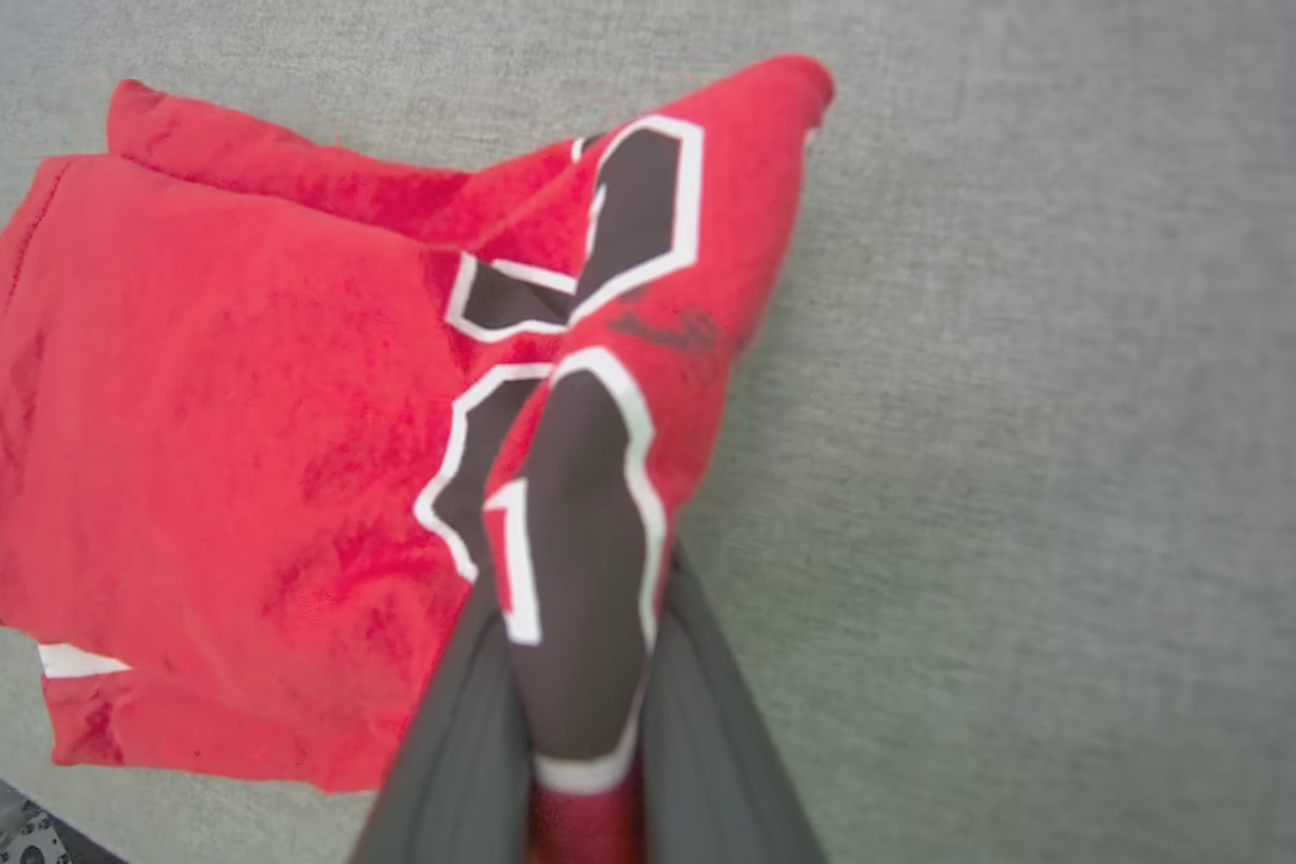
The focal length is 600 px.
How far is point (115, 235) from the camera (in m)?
0.140
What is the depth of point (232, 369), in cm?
13.2
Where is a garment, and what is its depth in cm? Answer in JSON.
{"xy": [351, 368], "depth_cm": 12.8}
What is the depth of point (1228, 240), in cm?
12.0
